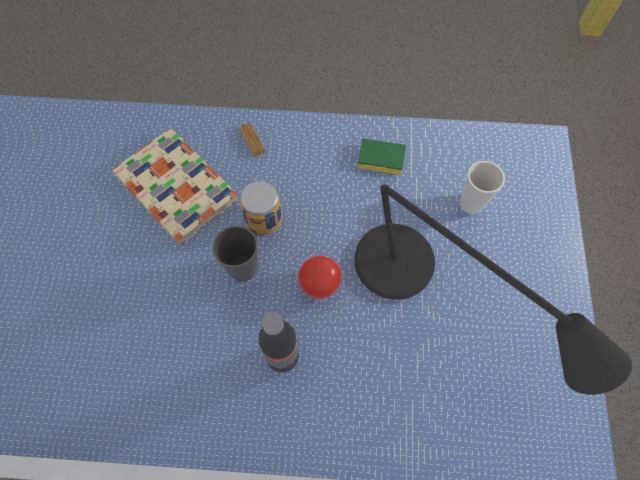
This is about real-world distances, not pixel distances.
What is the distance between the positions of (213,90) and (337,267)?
1589mm

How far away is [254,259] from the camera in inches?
38.21

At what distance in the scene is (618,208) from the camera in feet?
6.926

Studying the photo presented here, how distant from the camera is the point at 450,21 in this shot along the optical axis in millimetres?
2504

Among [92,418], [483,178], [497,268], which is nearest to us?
[497,268]

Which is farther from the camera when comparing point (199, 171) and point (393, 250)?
point (199, 171)

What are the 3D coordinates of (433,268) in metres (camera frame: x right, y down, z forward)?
(0.218, 0.055, 1.047)

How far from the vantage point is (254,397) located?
964mm

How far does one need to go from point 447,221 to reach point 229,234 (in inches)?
17.32

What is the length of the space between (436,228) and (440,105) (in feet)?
5.302

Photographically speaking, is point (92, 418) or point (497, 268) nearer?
point (497, 268)

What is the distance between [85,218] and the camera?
1.108 meters

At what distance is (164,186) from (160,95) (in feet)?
4.506

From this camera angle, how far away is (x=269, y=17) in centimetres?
251.4

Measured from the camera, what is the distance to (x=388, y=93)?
7.666ft

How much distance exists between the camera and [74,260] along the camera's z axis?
1071 millimetres

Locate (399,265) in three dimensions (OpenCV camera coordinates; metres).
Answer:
(0.153, 0.049, 1.047)
